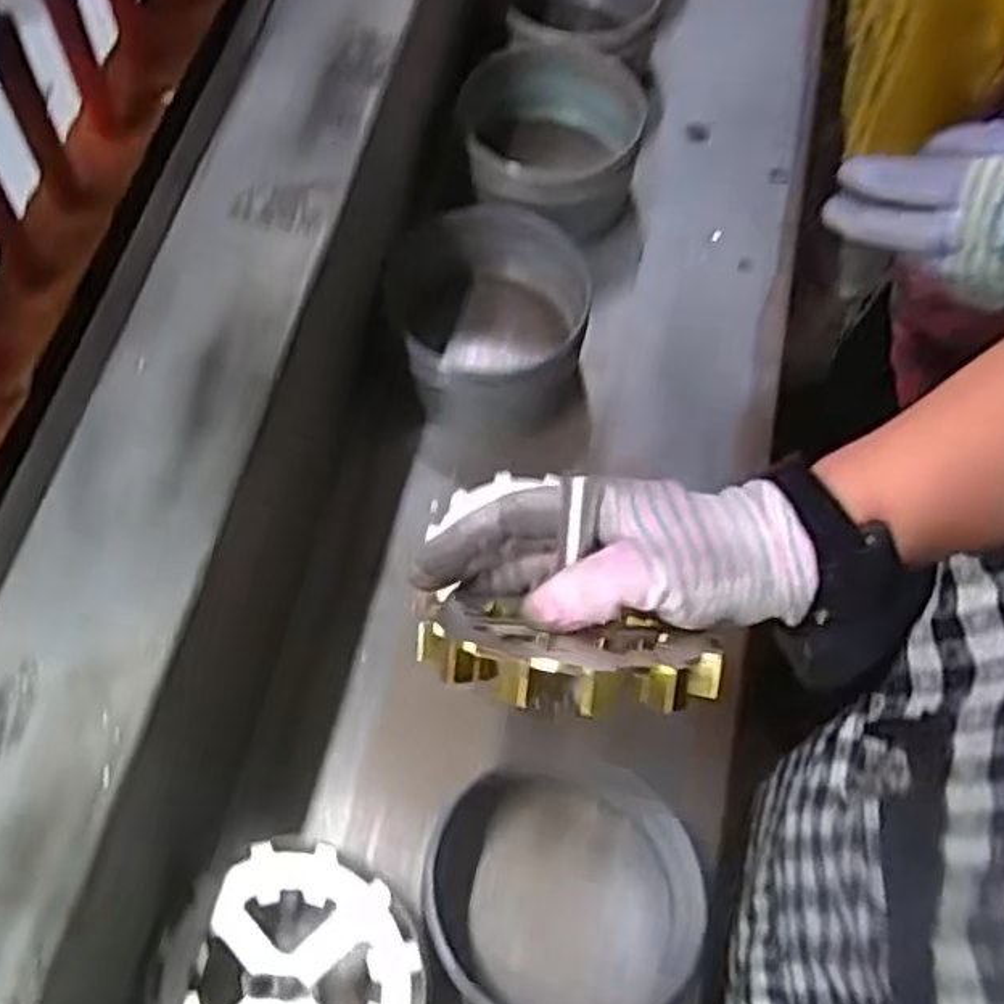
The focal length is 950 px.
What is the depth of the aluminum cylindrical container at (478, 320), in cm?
67.1
